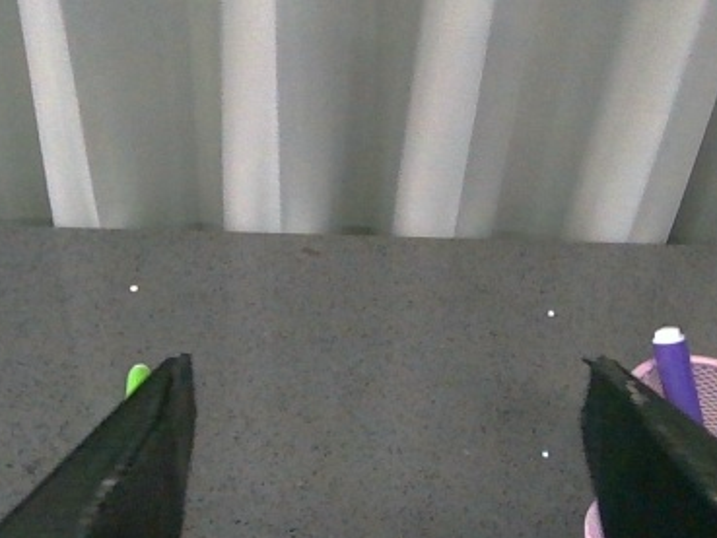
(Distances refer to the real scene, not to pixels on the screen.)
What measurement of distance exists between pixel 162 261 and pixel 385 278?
0.584 ft

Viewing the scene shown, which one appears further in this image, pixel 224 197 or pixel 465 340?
pixel 224 197

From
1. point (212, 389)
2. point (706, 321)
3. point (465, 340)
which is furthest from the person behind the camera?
point (706, 321)

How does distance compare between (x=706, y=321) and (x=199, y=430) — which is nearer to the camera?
(x=199, y=430)

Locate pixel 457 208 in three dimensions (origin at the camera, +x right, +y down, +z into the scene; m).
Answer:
(0.083, -0.051, 0.660)

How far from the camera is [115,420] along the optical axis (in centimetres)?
8.4

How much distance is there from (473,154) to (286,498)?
1.056 feet

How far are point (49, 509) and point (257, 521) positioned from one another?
1.199 feet

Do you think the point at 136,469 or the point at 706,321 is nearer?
the point at 136,469

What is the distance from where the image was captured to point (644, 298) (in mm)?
625

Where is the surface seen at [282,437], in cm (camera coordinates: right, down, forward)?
(-4.6, 10.1, 46.9)

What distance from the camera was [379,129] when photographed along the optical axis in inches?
25.62

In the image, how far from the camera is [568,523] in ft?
1.436

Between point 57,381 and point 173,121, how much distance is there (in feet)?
0.812

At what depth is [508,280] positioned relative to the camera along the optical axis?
63.0 cm

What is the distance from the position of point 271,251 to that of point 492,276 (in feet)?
0.593

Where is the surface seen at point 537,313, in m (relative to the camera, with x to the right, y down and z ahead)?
(0.134, 0.033, 0.596)

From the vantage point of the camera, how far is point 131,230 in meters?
0.644

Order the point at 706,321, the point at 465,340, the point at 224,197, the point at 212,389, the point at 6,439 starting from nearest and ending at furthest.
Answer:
1. the point at 6,439
2. the point at 212,389
3. the point at 465,340
4. the point at 706,321
5. the point at 224,197

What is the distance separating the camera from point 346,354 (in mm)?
537

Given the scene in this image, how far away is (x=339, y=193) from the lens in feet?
2.173

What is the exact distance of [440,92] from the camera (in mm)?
596

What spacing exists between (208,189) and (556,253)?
30.6 centimetres
